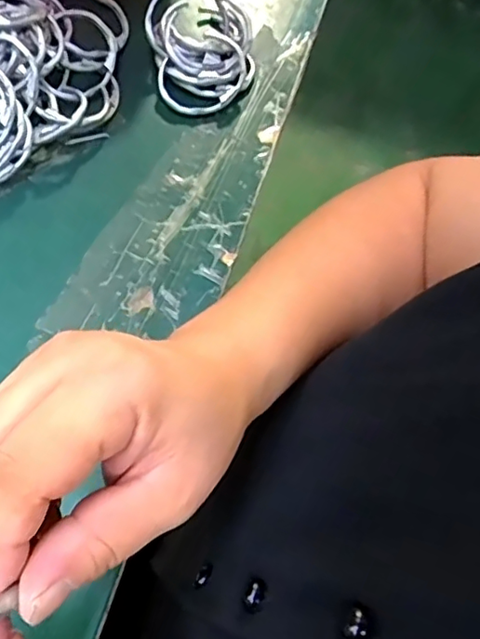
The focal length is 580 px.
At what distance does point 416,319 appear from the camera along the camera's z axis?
0.240 m

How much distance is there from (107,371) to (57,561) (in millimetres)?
55

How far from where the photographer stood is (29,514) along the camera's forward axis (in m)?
0.146

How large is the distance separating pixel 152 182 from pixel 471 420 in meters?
0.292

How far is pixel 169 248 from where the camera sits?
1.287 feet

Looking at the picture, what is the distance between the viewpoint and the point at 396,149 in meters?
1.486

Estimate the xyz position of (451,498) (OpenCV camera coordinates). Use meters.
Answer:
(0.064, 0.055, 0.183)

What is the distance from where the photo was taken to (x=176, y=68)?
0.437 meters

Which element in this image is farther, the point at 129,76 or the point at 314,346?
the point at 129,76

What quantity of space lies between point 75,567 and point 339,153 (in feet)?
4.312

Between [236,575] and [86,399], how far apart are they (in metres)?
0.108

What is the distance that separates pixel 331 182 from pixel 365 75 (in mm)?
388

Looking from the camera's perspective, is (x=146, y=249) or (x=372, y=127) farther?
(x=372, y=127)

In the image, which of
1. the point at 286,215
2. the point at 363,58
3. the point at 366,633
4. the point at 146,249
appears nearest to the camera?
the point at 366,633

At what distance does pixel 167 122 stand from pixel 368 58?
1222mm

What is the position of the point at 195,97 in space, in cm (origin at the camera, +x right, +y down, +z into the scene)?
(-3.6, -16.8, 44.2)

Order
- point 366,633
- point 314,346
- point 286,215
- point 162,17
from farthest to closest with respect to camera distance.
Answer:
point 286,215 → point 162,17 → point 314,346 → point 366,633

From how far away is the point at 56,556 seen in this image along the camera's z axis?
0.153 metres

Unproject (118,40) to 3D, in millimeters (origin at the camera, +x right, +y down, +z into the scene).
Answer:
(-97, -218, 450)

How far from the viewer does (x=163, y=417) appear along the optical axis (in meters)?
0.169

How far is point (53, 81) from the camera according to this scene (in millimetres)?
429

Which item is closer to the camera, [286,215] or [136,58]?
[136,58]

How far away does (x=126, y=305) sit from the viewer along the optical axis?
37.1 cm
